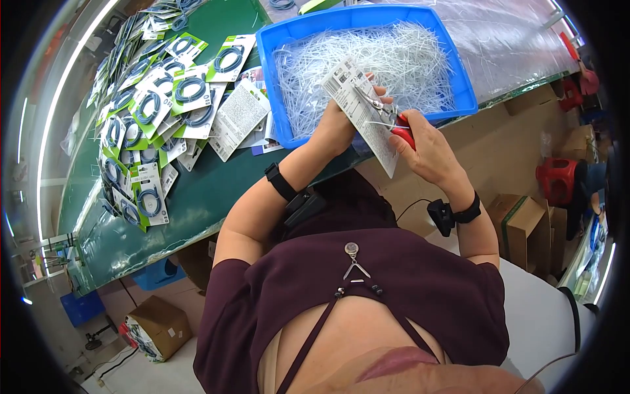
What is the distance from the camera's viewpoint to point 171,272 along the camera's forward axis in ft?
3.431

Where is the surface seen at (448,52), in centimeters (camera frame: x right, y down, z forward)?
(31.0, -32.2, 29.7)

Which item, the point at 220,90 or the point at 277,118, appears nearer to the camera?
the point at 277,118

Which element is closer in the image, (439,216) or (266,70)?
(439,216)

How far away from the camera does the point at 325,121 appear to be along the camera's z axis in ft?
0.891

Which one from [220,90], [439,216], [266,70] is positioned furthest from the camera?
[220,90]

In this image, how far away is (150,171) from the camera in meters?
0.416

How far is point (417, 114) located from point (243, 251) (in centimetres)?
34.2

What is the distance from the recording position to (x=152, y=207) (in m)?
0.440

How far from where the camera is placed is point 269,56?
0.357 metres

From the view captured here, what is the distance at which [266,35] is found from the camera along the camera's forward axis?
1.107ft

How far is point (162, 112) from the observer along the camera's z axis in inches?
13.12

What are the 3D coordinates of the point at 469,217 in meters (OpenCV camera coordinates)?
(0.256, 0.040, 0.256)

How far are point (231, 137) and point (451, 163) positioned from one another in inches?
17.05

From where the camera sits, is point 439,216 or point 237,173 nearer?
point 439,216

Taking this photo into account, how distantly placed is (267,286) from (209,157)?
1.243ft

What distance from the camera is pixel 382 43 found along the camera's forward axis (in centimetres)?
32.0

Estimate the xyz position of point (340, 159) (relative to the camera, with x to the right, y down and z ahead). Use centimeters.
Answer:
(5.6, -6.8, 41.0)

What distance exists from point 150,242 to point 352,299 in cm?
67.7

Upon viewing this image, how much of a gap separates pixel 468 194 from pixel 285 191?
11.49 inches

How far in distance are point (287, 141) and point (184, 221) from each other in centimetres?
37.4

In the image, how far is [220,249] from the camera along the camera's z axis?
0.302 m

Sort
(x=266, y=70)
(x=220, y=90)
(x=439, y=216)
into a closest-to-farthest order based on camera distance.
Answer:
(x=439, y=216)
(x=266, y=70)
(x=220, y=90)
